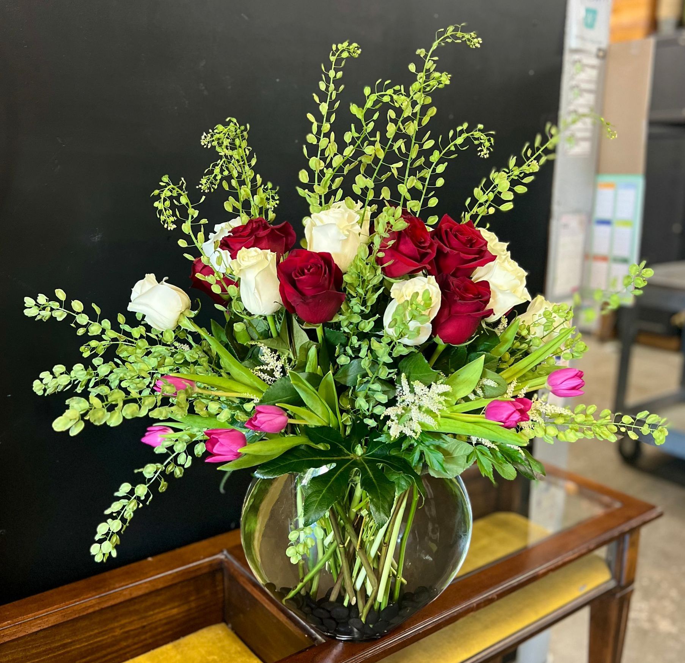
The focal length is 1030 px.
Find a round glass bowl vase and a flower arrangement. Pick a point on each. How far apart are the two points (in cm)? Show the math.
Round glass bowl vase: pixel (381, 548), depth ≈ 115.8 cm
Flower arrangement: pixel (342, 337), depth ≈ 110.1 cm
Offset across the image ≈ 24.0 cm
Depth offset = 115.8 − 110.1 = 5.7 cm
Total distance = √(offset across the image² + depth offset²) = √(24.0² + 5.7²) = 24.7 cm
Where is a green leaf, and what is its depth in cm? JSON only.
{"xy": [479, 430], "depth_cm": 106.5}
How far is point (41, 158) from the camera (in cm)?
122.4
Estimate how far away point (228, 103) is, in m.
1.35
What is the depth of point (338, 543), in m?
1.15
